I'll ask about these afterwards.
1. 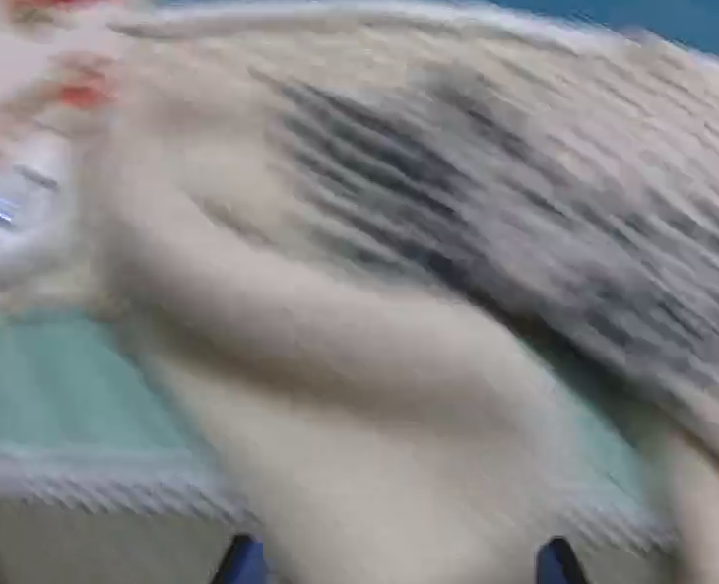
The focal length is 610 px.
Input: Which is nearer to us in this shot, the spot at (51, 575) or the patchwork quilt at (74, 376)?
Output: The spot at (51, 575)
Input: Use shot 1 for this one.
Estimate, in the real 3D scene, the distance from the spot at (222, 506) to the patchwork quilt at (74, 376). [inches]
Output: About 4.0 in
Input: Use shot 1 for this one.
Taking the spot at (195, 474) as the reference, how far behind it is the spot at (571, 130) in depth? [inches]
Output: About 4.9 in
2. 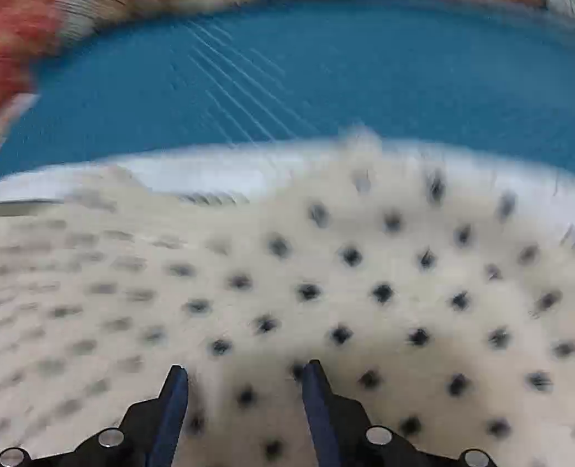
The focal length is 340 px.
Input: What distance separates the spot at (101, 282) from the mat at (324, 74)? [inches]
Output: About 7.4 in
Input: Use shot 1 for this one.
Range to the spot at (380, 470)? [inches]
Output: About 8.7 in
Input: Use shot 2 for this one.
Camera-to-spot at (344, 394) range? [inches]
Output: About 4.1 in
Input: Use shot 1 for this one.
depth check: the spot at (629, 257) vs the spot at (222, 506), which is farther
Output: The spot at (629, 257)
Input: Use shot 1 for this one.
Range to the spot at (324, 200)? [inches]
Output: About 12.6 in
